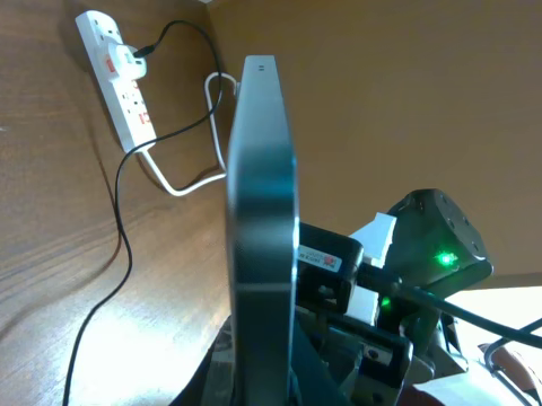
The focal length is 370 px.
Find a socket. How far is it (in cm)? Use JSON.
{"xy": [120, 68], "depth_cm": 50.7}
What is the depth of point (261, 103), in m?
0.08
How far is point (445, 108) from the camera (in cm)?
79.9
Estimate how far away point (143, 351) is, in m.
0.51
